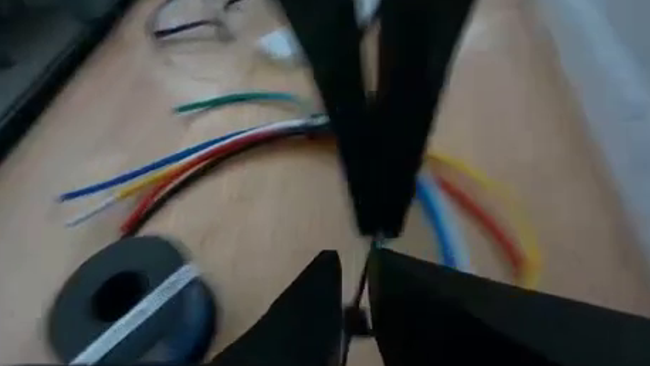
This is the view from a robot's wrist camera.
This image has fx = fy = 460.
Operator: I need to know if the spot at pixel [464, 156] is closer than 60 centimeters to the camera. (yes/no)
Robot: Yes
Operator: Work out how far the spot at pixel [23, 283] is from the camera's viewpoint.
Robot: 26.3 centimeters
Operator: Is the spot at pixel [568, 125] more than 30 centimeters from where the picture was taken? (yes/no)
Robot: No
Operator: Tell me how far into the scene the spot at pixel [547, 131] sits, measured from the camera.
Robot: 25.5 centimeters
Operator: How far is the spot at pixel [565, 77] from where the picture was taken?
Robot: 28.3 centimeters
